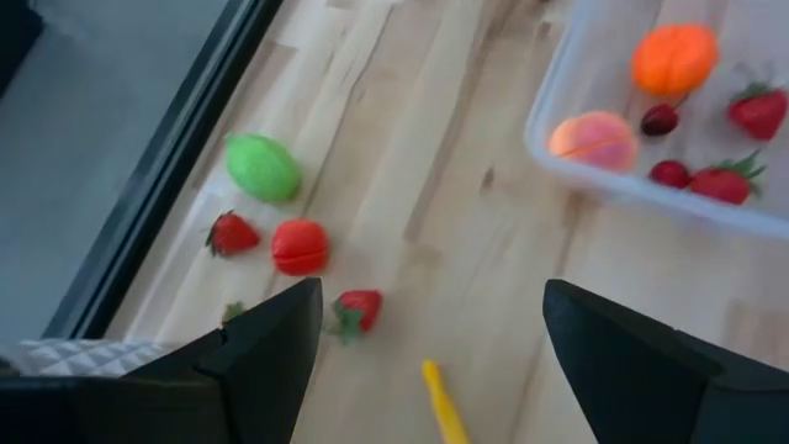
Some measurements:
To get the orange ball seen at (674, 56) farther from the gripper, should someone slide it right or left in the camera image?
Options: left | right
right
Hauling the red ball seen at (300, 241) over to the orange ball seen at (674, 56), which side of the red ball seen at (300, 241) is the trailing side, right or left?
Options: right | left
left
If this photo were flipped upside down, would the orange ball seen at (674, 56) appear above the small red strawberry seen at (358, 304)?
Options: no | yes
no
